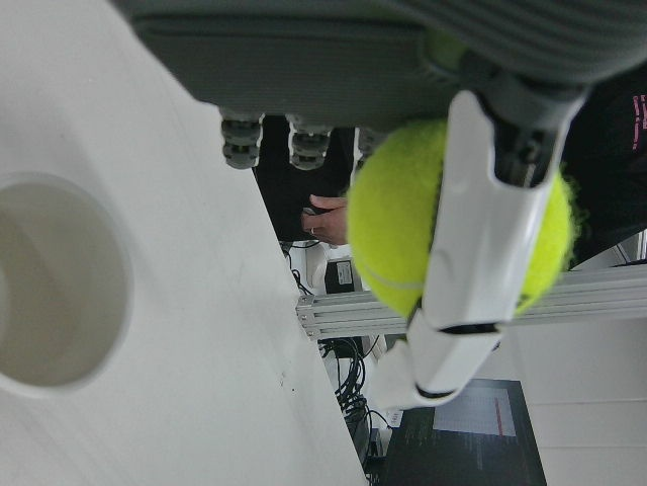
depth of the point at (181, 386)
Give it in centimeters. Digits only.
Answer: 41.1
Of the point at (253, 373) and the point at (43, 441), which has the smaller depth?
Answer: point at (43, 441)
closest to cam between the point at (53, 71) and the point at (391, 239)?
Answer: point at (391, 239)
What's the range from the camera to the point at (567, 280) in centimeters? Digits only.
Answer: 59.1
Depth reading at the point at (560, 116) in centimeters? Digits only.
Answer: 7.0
